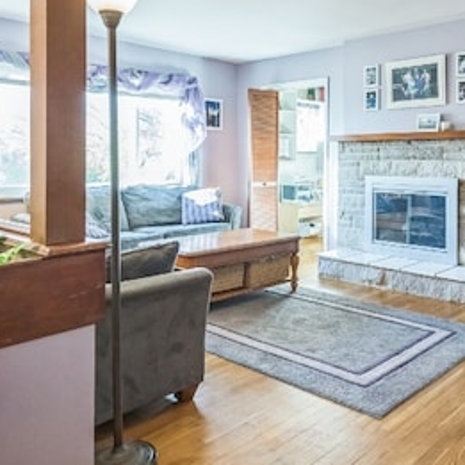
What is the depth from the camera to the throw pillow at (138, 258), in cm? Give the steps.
Opposite edges: (106, 267), (177, 255)
Real span across the line of sight ≈ 37.3 cm
Span in the image = √((177 - 106)² + (267 - 255)²) = 72 px
Focal length ≈ 510 px
Depth = focal length × real span / span in the image = 510 × 37.3 / 72 = 264.2 cm
